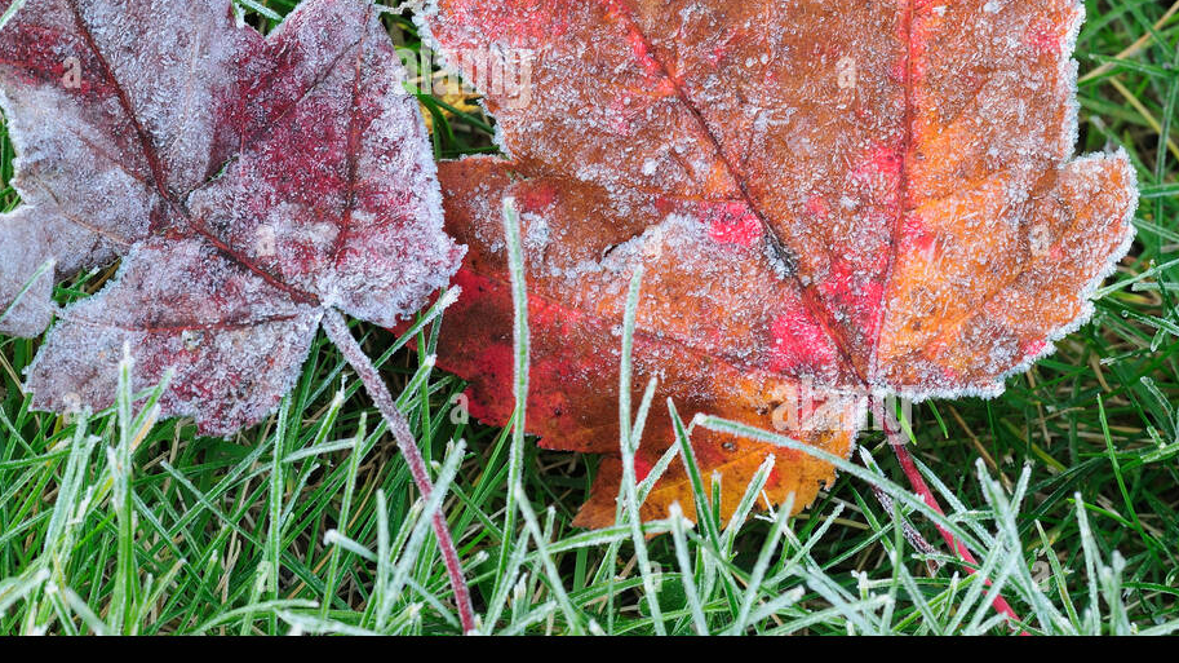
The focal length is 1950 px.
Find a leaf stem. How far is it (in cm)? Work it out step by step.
Position in the image: (406, 450)
Opposite edges: (332, 309), (473, 628)
Apparent size = √((473 - 332)² + (628 - 309)²) = 349 px
Real size ≈ 4.1 cm
Depth = focal length × real size / apparent size = 1950 × 4.1 / 349 = 22.9 cm
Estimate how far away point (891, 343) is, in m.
0.228
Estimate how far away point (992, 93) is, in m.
0.222
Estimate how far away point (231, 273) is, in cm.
22.7
